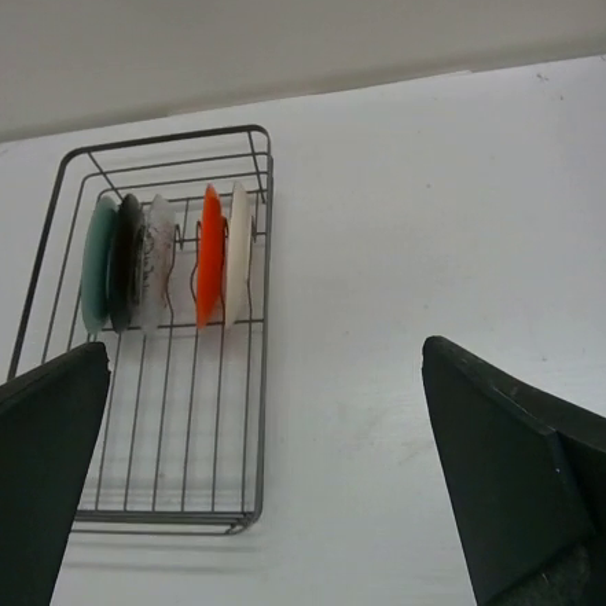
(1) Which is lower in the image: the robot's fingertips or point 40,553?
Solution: In the image, point 40,553 appears lower than the robot's fingertips.
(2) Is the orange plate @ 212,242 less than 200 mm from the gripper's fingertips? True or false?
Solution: false
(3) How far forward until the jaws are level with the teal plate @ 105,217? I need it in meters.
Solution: The teal plate @ 105,217 is 0.32 m ahead.
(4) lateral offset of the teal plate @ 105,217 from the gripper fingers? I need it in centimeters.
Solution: Estimate: 17 cm to the left.
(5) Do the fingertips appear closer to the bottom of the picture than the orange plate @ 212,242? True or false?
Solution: True.
